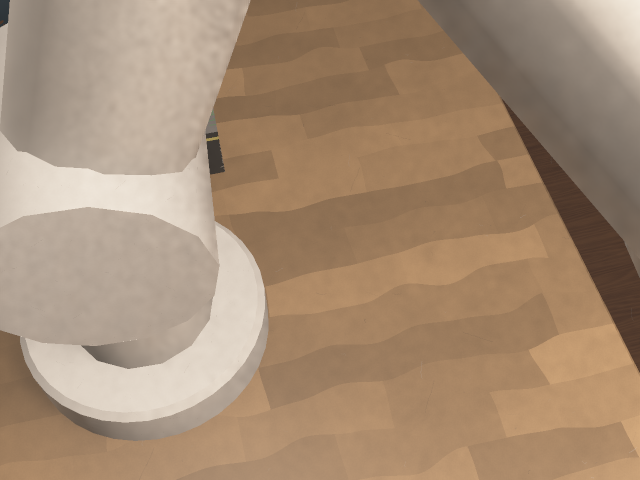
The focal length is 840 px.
How far is pixel (523, 193) beyond pixel (212, 306) as seen from the camera in m? Tell me briefly.
Measured from the camera, pixel (523, 193) sits behind pixel (212, 306) by 0.083 meters.
Please estimate how far pixel (523, 193) lies from pixel (160, 411). In m, please. Tell me briefly.
The 3D distance between pixel (523, 193) and pixel (160, 411) comes to 0.279 meters.
Which is farther from the spot the photo was taken from, pixel (160, 411) or pixel (572, 197)? Tell me briefly.
Of the pair pixel (160, 411) and pixel (572, 197), the one farther out is pixel (572, 197).
Depth to pixel (130, 162), please. In m, please. Tell me briefly.
From where the picture was taken, pixel (130, 162) is about 0.326 meters away.
